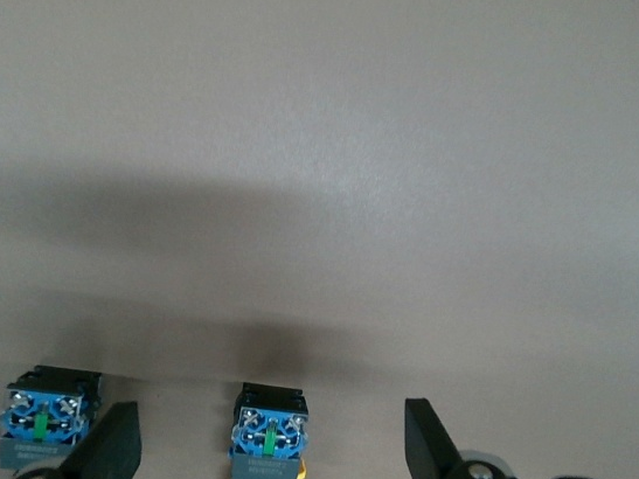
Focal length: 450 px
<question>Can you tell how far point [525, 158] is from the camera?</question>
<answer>24.4 centimetres</answer>
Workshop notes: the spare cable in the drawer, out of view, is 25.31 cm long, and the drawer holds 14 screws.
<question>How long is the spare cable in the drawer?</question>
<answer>The spare cable is 25.31 cm long.</answer>
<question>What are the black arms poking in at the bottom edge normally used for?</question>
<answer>Gripping and holding objects</answer>
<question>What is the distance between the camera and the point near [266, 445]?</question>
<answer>21.4 centimetres</answer>
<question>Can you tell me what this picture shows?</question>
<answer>A plain, pale grey surface with soft shadows fills most of the view, with two small blue-and-black devices with green parts and two black gripper fingers along the bottom edge.</answer>
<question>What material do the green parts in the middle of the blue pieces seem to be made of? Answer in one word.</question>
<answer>Plastic</answer>
